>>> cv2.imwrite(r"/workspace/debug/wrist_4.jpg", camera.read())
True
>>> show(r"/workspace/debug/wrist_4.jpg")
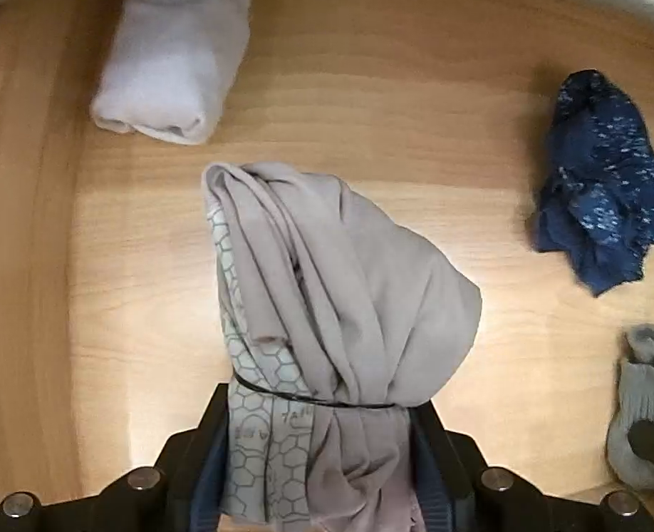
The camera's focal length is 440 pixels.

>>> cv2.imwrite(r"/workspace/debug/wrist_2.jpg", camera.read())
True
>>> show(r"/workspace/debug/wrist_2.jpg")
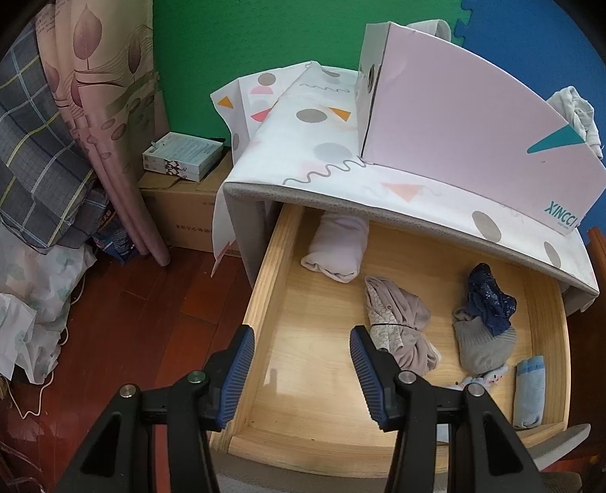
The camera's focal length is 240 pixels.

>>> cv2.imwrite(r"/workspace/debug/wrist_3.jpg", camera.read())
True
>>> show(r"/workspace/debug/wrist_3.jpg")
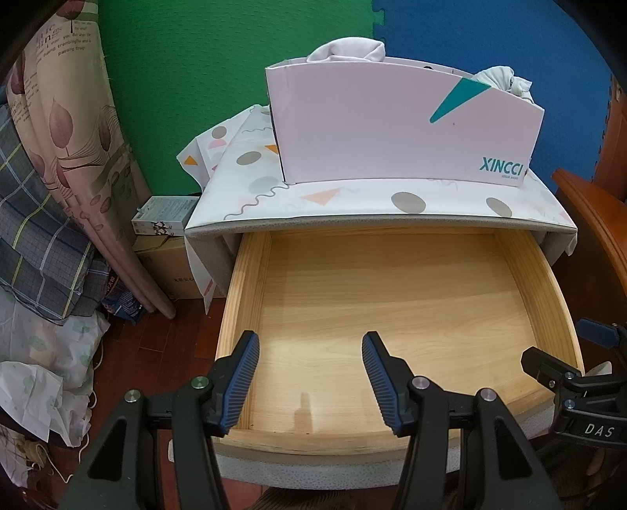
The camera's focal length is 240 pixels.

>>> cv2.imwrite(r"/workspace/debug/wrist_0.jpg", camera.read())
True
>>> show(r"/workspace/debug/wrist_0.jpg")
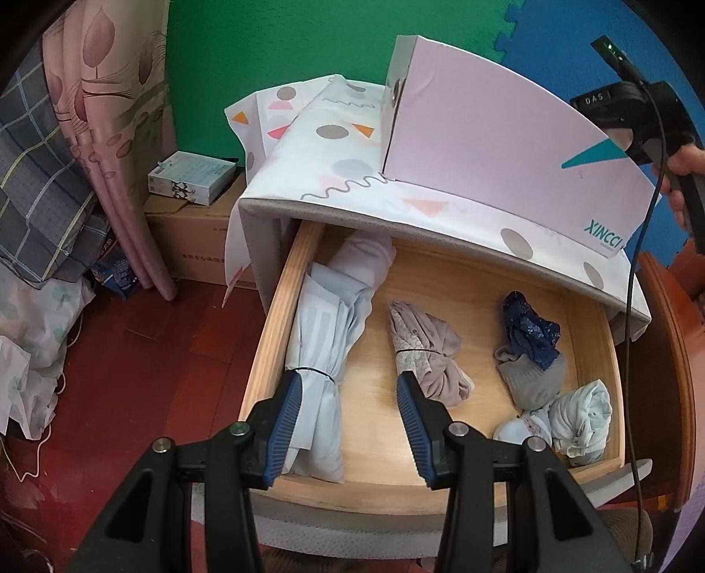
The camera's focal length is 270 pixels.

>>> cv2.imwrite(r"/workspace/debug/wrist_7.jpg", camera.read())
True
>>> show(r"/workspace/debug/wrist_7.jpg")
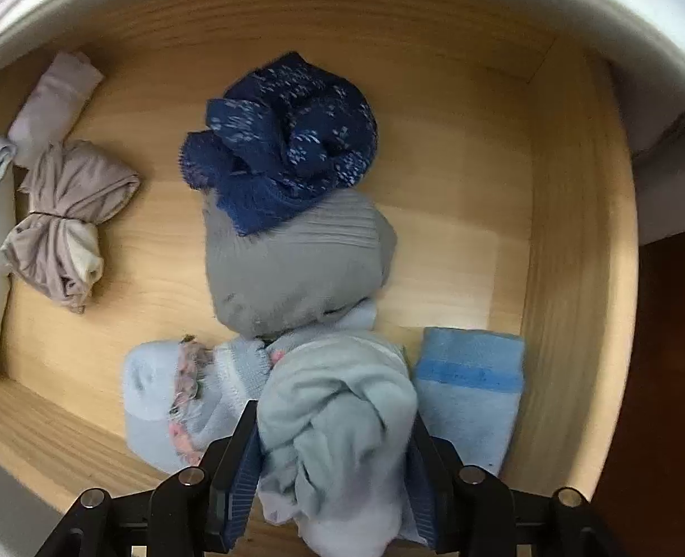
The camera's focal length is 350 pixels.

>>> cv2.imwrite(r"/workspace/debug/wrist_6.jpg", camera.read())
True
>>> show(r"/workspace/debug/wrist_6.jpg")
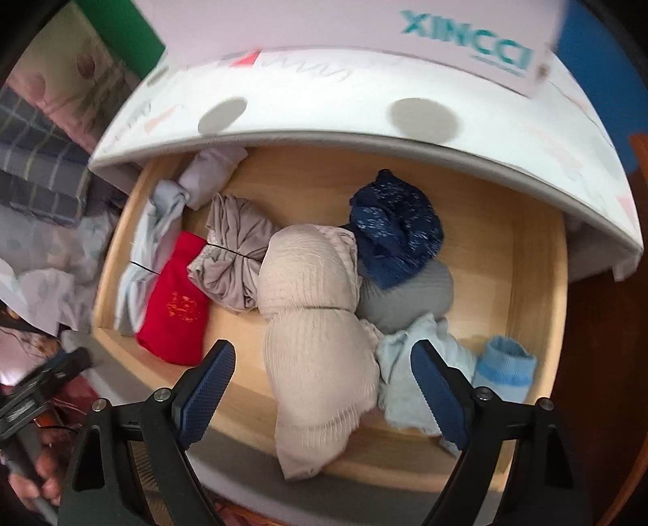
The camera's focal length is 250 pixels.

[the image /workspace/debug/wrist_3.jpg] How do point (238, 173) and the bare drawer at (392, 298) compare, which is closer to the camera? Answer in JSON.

{"value": "point (238, 173)"}

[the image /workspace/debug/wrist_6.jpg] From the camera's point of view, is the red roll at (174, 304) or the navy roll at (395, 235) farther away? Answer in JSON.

{"value": "red roll"}

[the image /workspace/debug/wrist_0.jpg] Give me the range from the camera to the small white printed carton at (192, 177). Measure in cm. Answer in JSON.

{"value_cm": 46.1}

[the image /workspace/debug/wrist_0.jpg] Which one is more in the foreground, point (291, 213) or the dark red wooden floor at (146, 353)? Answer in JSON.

{"value": "point (291, 213)"}

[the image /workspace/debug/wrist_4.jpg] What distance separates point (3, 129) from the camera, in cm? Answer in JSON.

{"value_cm": 11.7}

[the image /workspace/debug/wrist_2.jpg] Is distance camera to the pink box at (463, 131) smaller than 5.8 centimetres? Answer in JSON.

{"value": false}

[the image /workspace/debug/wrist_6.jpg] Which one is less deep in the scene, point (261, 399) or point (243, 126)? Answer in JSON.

{"value": "point (243, 126)"}

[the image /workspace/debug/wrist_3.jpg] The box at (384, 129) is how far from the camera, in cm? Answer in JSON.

{"value_cm": 17.3}

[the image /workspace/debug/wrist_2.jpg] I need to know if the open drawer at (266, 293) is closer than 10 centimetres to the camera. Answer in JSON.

{"value": false}

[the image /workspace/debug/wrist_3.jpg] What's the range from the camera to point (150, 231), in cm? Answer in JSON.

{"value_cm": 54.4}

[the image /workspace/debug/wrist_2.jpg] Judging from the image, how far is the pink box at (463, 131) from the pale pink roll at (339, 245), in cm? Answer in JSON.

{"value_cm": 16.3}

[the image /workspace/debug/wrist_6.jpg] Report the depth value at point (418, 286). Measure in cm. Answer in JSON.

{"value_cm": 16.6}

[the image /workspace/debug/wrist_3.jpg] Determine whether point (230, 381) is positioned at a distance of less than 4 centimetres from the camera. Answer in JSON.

{"value": false}

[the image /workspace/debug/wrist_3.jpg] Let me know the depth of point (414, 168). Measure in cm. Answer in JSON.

{"value_cm": 20.1}

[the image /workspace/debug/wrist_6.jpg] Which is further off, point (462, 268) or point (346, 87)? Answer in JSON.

{"value": "point (462, 268)"}

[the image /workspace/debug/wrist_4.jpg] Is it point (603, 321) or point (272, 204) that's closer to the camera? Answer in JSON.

{"value": "point (272, 204)"}

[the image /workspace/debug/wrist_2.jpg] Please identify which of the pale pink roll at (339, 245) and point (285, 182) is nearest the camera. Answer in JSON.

{"value": "point (285, 182)"}

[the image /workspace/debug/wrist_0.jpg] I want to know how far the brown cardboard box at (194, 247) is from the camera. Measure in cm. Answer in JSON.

{"value_cm": 52.1}

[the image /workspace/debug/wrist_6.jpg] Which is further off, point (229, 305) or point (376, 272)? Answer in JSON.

{"value": "point (229, 305)"}

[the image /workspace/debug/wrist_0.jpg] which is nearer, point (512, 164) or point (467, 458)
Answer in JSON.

{"value": "point (467, 458)"}

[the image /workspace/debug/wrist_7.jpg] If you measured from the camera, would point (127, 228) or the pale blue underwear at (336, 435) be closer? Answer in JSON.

{"value": "pale blue underwear at (336, 435)"}

